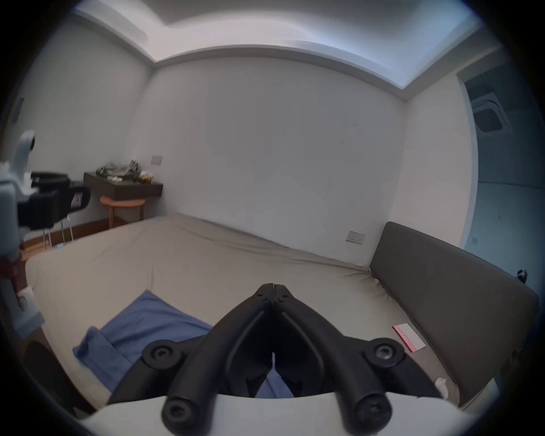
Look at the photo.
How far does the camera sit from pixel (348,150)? Estimated at 124.5 centimeters.
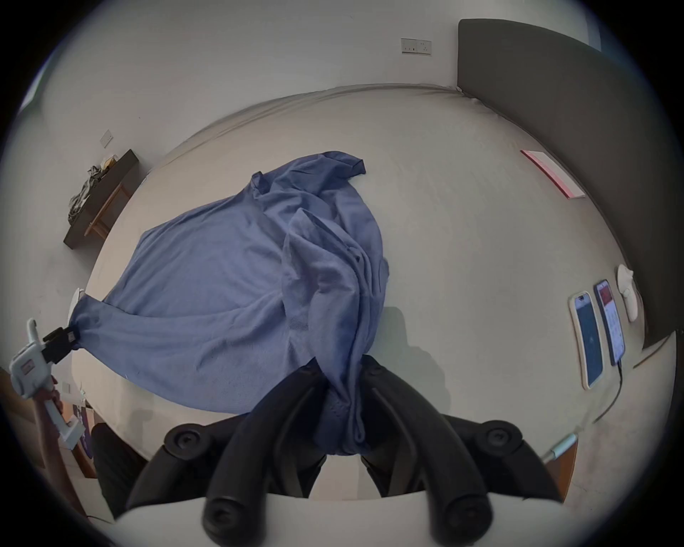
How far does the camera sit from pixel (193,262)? Estimated at 27.2 centimeters.
